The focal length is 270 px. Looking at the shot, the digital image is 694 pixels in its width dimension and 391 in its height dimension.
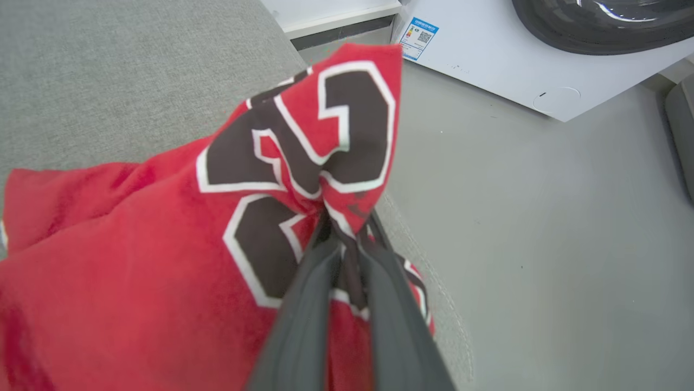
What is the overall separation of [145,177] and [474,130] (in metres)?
0.786

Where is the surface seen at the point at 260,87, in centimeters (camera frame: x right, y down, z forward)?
(-6.3, -7.8, 19.5)

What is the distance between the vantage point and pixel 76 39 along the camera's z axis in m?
0.165

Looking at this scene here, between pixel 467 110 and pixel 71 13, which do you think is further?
pixel 467 110

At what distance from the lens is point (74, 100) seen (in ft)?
0.496

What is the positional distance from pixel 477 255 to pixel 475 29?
547mm

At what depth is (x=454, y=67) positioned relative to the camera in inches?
29.50

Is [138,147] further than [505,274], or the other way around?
[505,274]

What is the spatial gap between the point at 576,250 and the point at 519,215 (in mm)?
172

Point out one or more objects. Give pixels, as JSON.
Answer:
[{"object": "white washing machine", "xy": [488, 60]}, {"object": "garment", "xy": [135, 260]}]

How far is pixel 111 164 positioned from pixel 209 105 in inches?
2.62

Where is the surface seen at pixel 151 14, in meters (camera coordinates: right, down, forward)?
(-0.145, -0.133, 0.189)

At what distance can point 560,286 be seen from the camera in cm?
60.1

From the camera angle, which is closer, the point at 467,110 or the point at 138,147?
the point at 138,147

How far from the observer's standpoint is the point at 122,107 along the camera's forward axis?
15.8 cm

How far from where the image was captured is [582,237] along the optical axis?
0.667 m

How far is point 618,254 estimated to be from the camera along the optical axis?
66.8 centimetres

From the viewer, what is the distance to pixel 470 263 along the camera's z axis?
1.878 ft
